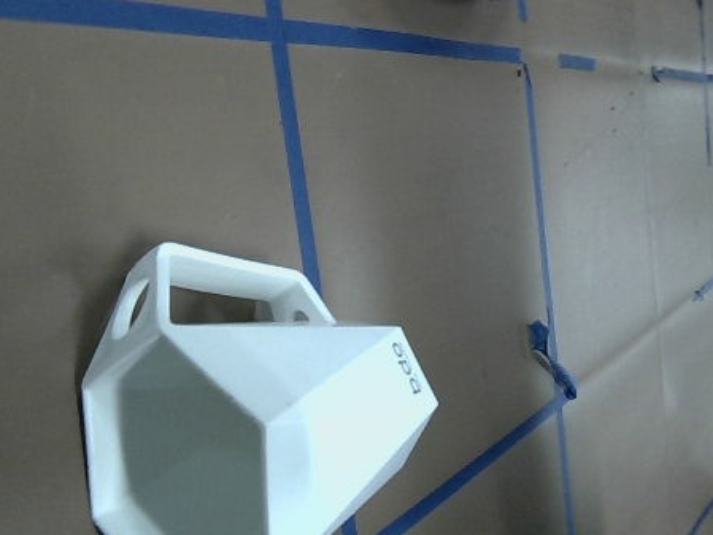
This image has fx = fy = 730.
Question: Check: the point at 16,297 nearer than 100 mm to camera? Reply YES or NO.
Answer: NO.

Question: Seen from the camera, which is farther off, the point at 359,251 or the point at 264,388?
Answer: The point at 359,251.

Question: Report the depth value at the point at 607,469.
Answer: Roughly 591 mm.

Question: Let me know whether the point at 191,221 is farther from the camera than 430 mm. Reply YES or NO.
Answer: NO.

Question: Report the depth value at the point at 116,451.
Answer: Roughly 224 mm.

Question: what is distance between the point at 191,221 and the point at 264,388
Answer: Roughly 91 mm.

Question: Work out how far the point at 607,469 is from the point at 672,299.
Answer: Roughly 238 mm.

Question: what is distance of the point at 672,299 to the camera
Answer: Roughly 751 mm.

